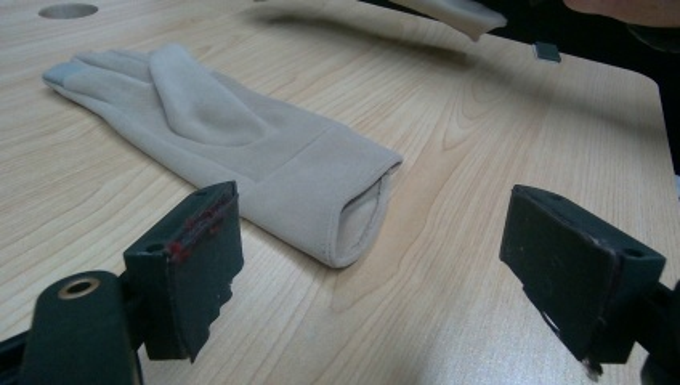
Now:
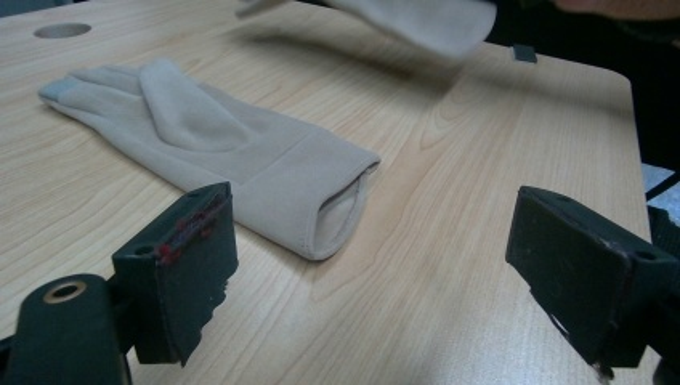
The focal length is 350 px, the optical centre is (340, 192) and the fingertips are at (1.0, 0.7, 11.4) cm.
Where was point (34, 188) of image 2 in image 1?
[37, 178]
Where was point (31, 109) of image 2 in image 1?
[34, 93]
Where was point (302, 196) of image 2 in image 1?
[322, 196]
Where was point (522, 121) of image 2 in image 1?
[547, 123]
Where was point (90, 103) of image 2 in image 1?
[97, 89]
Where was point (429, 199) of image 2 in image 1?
[453, 204]
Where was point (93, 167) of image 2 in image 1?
[100, 157]
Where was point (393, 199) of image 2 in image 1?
[417, 203]
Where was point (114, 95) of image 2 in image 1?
[122, 81]
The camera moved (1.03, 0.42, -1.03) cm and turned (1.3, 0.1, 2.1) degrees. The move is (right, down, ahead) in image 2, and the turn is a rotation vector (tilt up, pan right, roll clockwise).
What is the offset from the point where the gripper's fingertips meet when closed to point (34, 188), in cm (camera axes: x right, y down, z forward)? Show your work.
Match in image 1: (37, 178)
Lens distortion: small
Corrected for the turn = (37, 178) rotated by (-1.3, -0.1, -2.1) degrees = (36, 197)
Disparity in y = 197 - 188 = 9 px, too small to triangulate
Depth by eye: about 18.2 cm
Right of the camera: about -16.1 cm
Down from the camera: about -0.2 cm
Offset = (right, down, depth) - fingertips = (-16.1, -0.2, 18.2) - (1.0, 0.7, 11.4) = (-17.1, -0.9, 6.8) cm
Between the fingers? no
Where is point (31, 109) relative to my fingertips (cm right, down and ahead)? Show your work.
Match in image 1: (34, 93)
Lens distortion: small
Corrected for the turn = (34, 93) rotated by (-1.3, -0.1, -2.1) degrees = (31, 113)
Disparity in y = 113 - 109 = 4 px, too small to triangulate
Depth by eye: about 24.0 cm
Right of the camera: about -21.5 cm
Down from the camera: about -5.8 cm
Offset = (right, down, depth) - fingertips = (-21.5, -5.8, 24.0) - (1.0, 0.7, 11.4) = (-22.5, -6.5, 12.6) cm
Between the fingers? no
